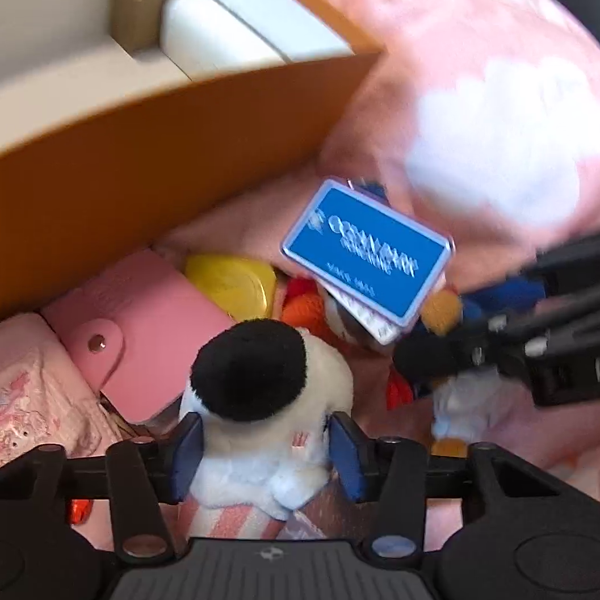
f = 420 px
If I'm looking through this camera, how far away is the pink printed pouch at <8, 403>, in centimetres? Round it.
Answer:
16
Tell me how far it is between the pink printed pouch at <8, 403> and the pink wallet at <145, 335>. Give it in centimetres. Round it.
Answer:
8
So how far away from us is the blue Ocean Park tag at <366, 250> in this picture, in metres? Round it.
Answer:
0.16
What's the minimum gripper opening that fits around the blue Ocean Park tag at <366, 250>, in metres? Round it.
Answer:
0.04
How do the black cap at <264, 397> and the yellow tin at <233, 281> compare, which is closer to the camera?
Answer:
black cap
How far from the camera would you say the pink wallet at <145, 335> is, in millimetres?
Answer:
207
